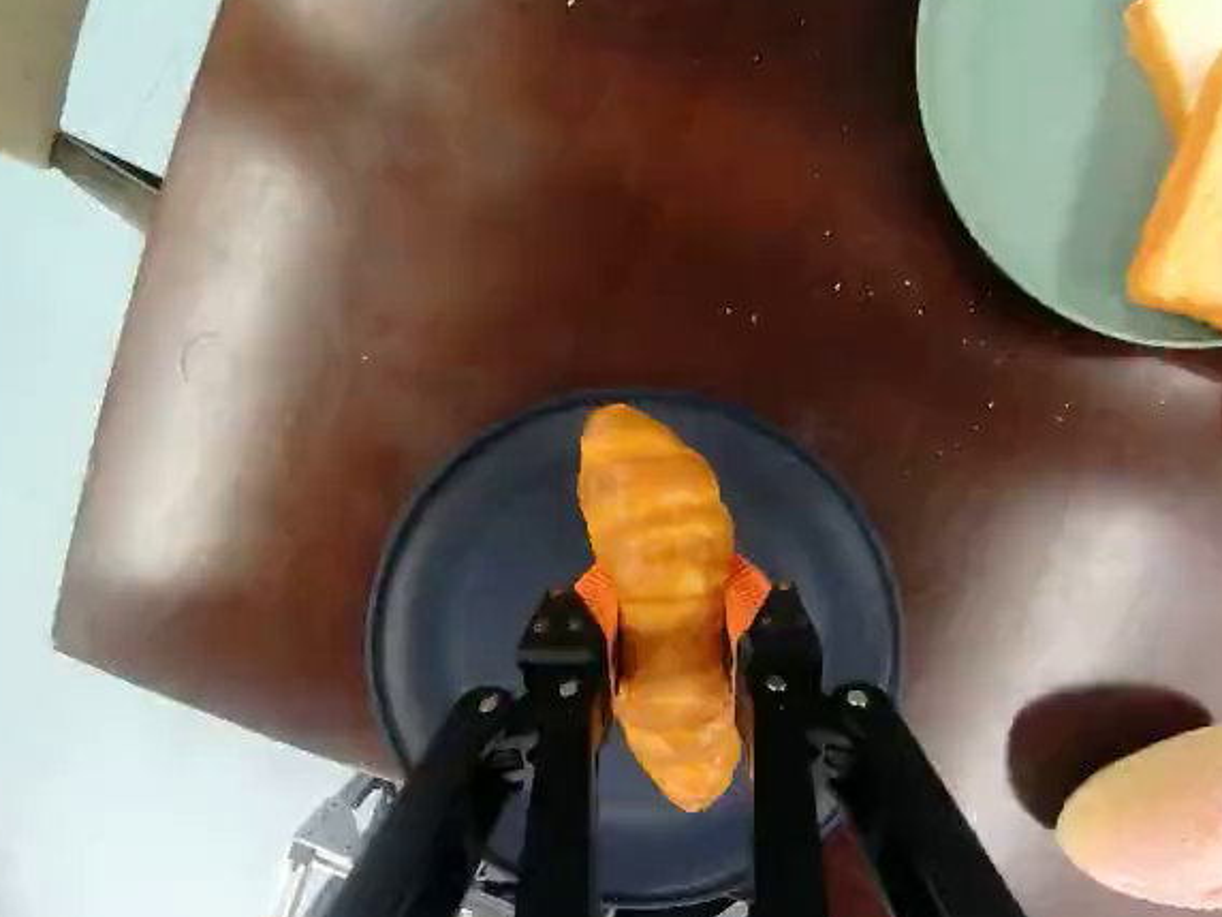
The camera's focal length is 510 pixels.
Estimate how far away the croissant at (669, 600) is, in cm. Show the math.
Physical size ≈ 12.9 cm
Endpoints: (639, 414), (703, 806)
Apparent size = √((703 - 639)² + (806 - 414)²) = 397 px
Distance = focal length · physical size / apparent size = 510 · 12.9 / 397 = 16.6 cm
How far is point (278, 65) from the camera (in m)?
0.234
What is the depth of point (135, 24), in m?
0.812
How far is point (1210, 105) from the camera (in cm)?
20.6
